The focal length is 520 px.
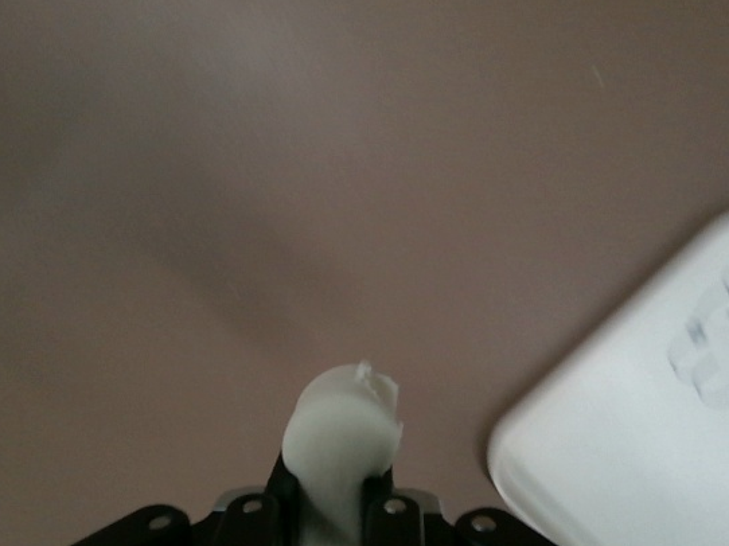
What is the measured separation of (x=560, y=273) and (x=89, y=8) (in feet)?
1.048

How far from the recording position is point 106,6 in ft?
1.033

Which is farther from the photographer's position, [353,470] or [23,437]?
[23,437]

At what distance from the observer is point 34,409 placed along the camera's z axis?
0.331 m

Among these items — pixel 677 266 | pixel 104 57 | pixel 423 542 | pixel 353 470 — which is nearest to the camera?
pixel 423 542

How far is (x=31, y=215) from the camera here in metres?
0.325

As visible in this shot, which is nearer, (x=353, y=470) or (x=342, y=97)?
(x=353, y=470)

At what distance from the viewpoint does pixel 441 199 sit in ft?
0.990

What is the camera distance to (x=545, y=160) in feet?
0.970

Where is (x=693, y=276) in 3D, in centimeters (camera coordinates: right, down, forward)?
(18.3, 0.2, 28.7)

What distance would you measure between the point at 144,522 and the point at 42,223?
27.9cm

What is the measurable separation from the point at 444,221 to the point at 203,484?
0.221m

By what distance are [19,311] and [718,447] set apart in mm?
428

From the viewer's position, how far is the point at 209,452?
321 mm

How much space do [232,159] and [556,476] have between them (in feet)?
0.874

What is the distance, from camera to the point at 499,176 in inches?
11.75

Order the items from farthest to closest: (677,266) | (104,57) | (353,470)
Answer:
(104,57), (677,266), (353,470)

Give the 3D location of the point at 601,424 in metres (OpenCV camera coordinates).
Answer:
(0.136, 0.087, 0.294)

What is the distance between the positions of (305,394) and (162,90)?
24.0 centimetres

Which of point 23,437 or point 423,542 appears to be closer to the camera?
point 423,542

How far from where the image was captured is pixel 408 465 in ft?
1.016

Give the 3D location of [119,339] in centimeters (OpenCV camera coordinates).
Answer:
(-15.3, 4.2, 32.4)

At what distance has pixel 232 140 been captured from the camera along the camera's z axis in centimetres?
31.2
